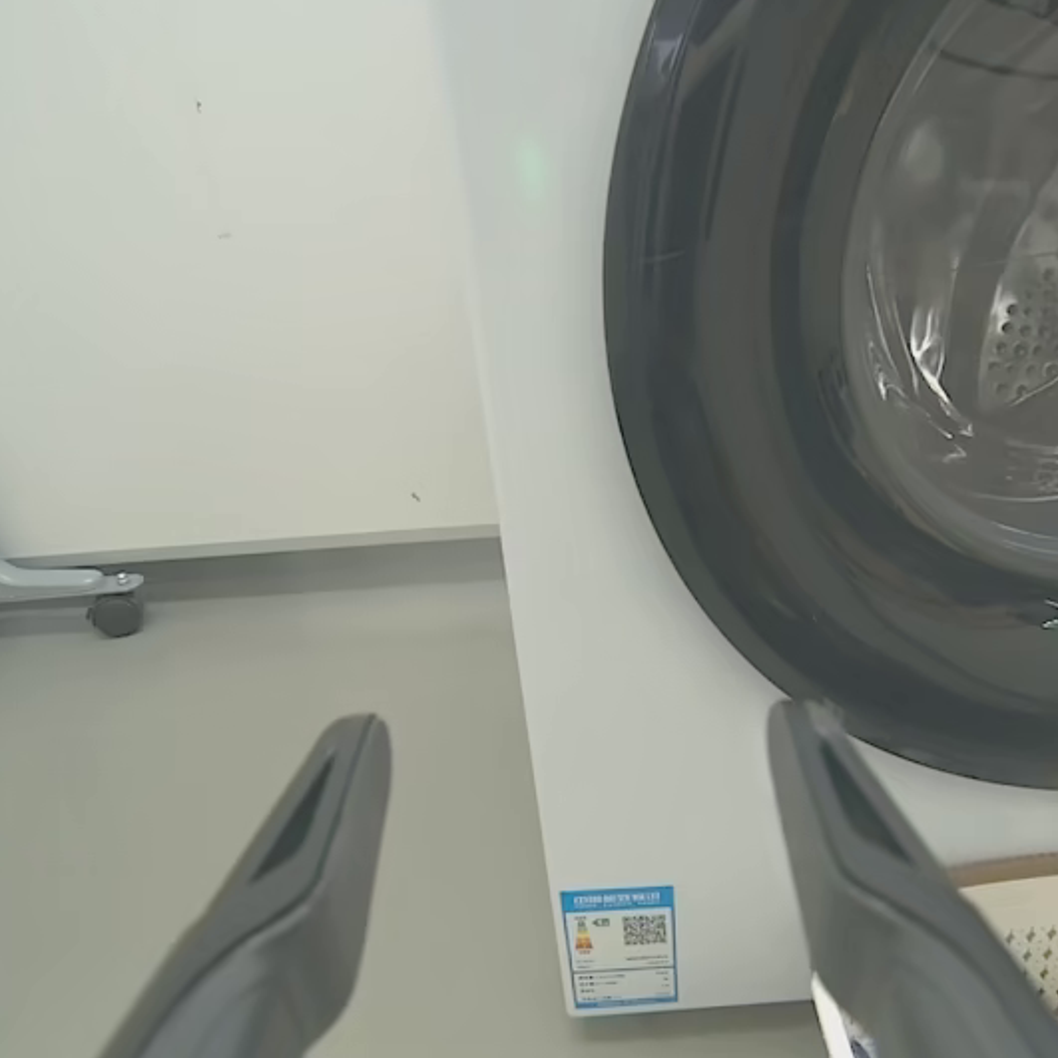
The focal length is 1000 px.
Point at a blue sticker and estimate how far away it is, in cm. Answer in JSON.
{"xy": [614, 921], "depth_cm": 56.3}
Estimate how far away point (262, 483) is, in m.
1.019
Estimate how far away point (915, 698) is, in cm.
45.7
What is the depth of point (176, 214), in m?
0.880
